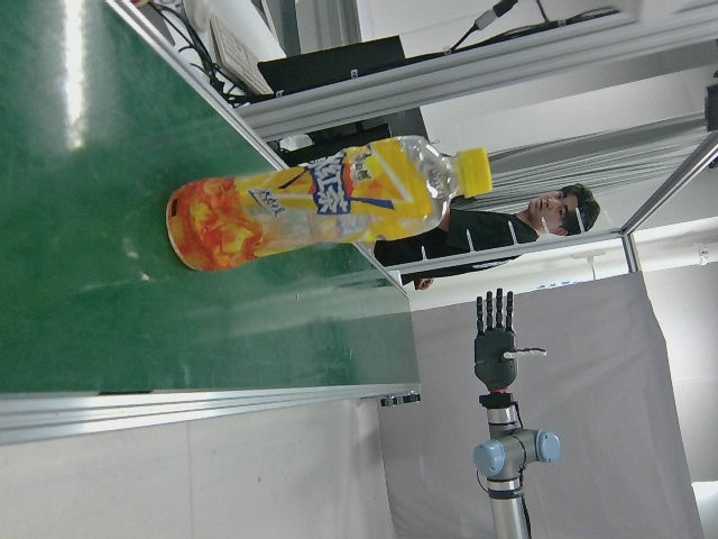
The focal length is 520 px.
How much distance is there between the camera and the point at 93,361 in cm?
25.8

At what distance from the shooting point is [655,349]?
1.610 metres

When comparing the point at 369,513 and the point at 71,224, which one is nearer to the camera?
the point at 71,224

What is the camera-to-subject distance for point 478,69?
725mm

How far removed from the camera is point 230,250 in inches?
13.58

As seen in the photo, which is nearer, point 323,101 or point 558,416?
point 323,101

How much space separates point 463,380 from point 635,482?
584 millimetres

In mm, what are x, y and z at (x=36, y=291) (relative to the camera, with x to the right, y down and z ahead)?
(-144, 10, 229)

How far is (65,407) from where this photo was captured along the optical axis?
0.766 feet

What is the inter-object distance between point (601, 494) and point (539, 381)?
1.231ft

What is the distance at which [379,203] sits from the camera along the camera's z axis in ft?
1.027

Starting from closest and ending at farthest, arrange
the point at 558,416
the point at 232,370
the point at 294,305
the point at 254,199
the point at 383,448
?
the point at 254,199, the point at 232,370, the point at 294,305, the point at 558,416, the point at 383,448

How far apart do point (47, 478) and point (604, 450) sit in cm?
157.5

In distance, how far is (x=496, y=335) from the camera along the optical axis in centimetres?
138.8

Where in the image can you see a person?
(505, 225)

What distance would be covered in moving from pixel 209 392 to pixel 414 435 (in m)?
1.494

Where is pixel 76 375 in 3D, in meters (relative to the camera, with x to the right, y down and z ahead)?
(-0.135, 0.050, 0.245)

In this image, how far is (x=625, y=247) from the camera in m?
1.692
